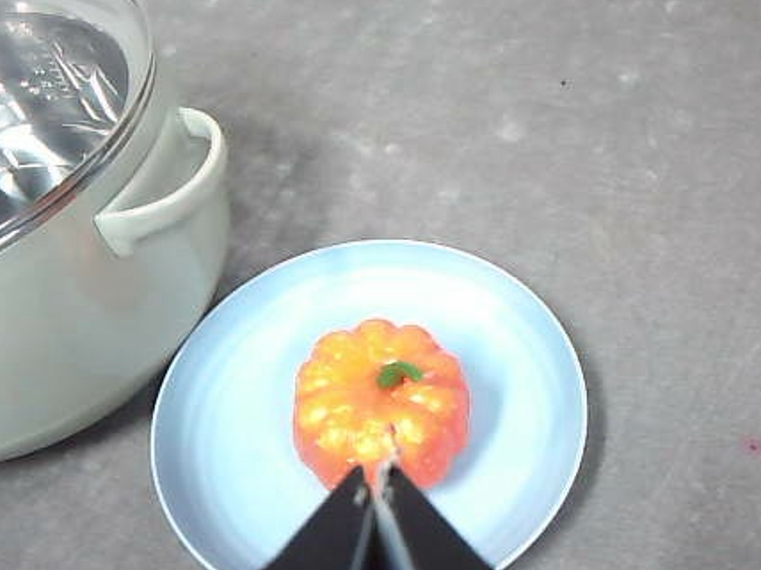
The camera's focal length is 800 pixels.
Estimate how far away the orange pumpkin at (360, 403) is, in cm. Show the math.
Actual size ≈ 7.4 cm
Endpoints: (294, 403), (470, 403)
Size in pixels = 470 - 294 = 176 px
Distance = focal length × actual size / size in pixels = 800 × 7.4 / 176 = 33.6 cm
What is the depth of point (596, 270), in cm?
42.6
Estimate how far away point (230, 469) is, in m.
0.379
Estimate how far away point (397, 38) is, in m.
0.573
